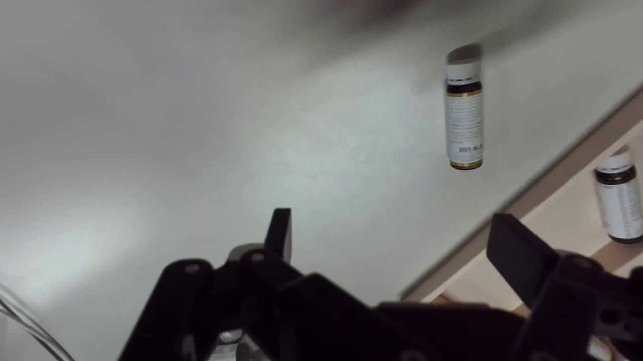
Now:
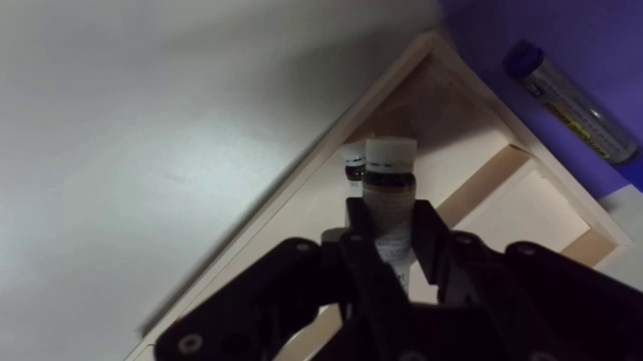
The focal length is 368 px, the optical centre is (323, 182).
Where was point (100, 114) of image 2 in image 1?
[401, 141]
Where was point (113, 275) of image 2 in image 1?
[388, 253]
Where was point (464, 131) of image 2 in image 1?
out of view
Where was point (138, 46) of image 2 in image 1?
[438, 92]
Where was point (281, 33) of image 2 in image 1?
[551, 73]
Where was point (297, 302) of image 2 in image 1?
on the gripper
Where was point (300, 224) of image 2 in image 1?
[545, 215]
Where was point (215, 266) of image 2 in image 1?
[479, 247]
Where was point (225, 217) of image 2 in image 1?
[481, 210]
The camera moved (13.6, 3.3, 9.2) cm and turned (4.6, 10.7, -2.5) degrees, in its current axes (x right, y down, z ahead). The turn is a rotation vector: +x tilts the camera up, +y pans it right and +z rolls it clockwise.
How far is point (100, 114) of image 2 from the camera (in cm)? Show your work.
In image 1: (401, 141)
Lens distortion: small
Corrected for the turn = (401, 141) rotated by (-4.6, -10.7, 2.5) degrees = (332, 173)
Parallax in x = 332 - 100 = 232 px
Pixels from centre = 332 - 323 = 9 px
Depth = (focal length * move right - pixels from centre * move ahead) / parallax = (368 * 13.6 - 9 * 9.2) / 232 = (5004.8 - 82.8) / 232 = 4922 / 232 = 21.2 cm
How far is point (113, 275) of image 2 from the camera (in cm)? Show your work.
In image 1: (388, 253)
Lens distortion: small
Corrected for the turn = (388, 253) rotated by (-4.6, -10.7, 2.5) degrees = (315, 284)
Parallax in x = 315 - 113 = 202 px
Pixels from centre = 315 - 323 = -8 px
Depth = (focal length * move right - pixels from centre * move ahead) / parallax = (368 * 13.6 - (-8) * 9.2) / 202 = (5004.8 - (-73.6)) / 202 = 5078.4 / 202 = 25.1 cm
